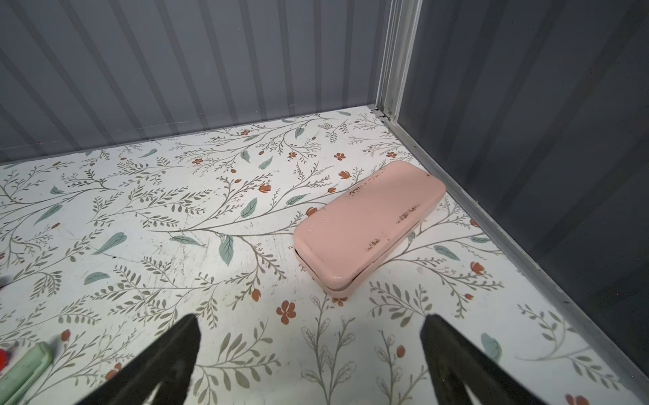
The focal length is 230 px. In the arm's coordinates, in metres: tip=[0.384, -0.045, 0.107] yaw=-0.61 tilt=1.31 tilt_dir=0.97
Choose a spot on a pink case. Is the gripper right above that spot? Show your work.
Pink case: at (345, 239)
Spot straight below the gripper: (319, 384)
Error right in the image ≈ 0.024 m
Error up in the image ≈ 0.090 m
Image right, in the arm's axes = (cos(yaw), sin(yaw)) = (cos(-0.61), sin(-0.61)) = (0.820, -0.573)
Image up, in the arm's axes = (-sin(yaw), cos(yaw)) = (0.573, 0.820)
Move = error right × image right + error up × image up = 0.024 × (0.820, -0.573) + 0.090 × (0.573, 0.820) = (0.071, 0.060) m
Goal = tip + move = (0.384, -0.045) + (0.071, 0.060) = (0.455, 0.015) m
Length of the move = √(0.071² + 0.060²) = 0.093 m
Lined up (within 0.02 m)? 0.093 ≥ 0.02, so no
